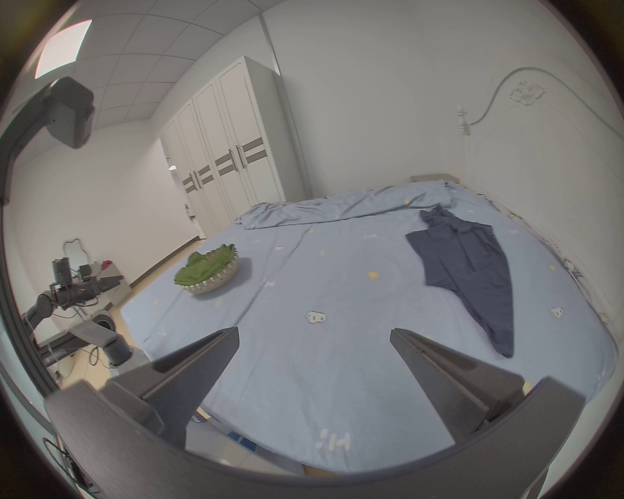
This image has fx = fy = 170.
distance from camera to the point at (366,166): 1.62 m
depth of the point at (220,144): 1.46 m
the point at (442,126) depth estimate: 1.13 m
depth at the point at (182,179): 1.89 m
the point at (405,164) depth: 1.46 m
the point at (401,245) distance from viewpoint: 0.55 m
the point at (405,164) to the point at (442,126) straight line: 0.56 m
